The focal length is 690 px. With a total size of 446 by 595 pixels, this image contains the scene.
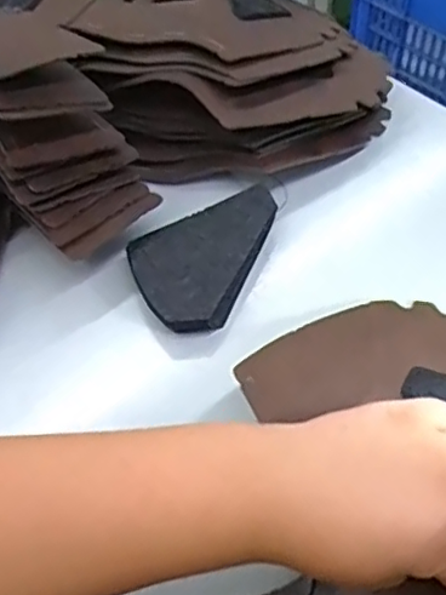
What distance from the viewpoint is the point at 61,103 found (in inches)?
17.00

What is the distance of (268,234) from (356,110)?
0.453 feet

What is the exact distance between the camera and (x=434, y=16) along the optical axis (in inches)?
46.20

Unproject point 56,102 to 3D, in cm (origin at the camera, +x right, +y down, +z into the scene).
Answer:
(-10.4, -12.3, 42.9)

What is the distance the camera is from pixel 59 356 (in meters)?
0.441

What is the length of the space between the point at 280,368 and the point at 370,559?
0.121 m

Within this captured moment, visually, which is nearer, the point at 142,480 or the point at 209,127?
the point at 142,480

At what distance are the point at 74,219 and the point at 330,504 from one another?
0.265 metres

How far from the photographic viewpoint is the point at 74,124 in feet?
1.469

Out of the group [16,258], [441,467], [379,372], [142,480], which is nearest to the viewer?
[142,480]

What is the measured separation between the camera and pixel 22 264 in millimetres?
482

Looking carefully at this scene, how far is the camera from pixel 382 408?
1.049 feet

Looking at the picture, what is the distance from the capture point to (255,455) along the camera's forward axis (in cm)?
28.7

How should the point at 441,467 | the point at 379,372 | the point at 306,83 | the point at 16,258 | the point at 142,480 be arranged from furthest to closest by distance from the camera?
the point at 306,83
the point at 16,258
the point at 379,372
the point at 441,467
the point at 142,480

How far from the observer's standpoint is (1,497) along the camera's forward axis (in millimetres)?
252

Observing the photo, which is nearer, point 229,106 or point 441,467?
point 441,467

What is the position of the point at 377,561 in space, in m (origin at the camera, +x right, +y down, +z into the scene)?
(0.062, 0.105, 0.280)

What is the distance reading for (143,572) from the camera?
27.1 cm

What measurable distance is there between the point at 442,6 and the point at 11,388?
3.406 ft

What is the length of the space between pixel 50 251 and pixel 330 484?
11.22 inches

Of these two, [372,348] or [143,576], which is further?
[372,348]

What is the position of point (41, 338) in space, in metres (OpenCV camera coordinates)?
(-0.115, 0.026, 0.446)

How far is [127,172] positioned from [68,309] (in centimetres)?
10.5
